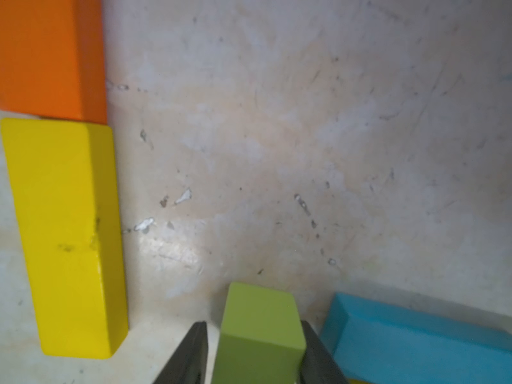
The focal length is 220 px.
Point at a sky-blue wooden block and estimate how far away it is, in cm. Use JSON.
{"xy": [389, 344], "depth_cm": 8.8}
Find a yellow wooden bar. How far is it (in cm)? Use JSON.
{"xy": [61, 160], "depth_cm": 7.3}
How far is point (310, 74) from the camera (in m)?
0.080
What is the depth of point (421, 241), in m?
0.093
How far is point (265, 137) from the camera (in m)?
0.085
